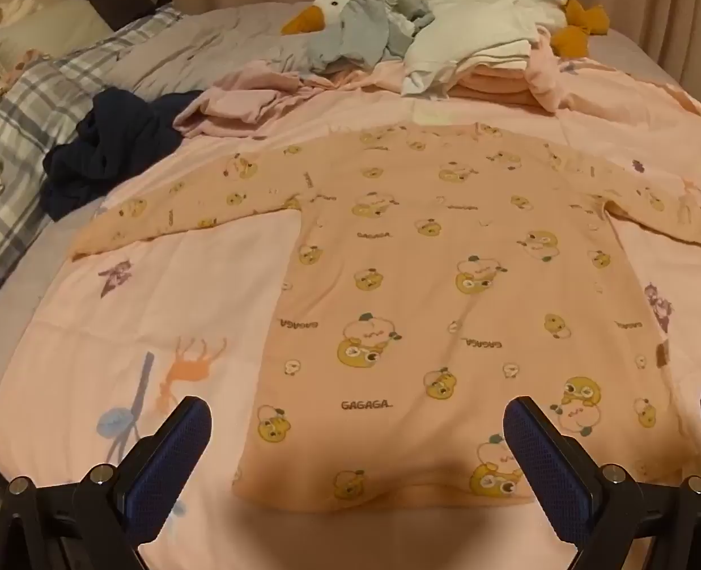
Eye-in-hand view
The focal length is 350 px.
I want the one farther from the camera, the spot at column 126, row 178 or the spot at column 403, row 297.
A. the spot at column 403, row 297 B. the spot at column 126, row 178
B
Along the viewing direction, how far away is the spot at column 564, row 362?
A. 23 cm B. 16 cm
A
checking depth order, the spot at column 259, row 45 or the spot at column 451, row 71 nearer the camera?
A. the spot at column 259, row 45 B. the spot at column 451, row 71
B
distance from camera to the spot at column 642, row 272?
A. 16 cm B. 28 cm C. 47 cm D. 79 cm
B
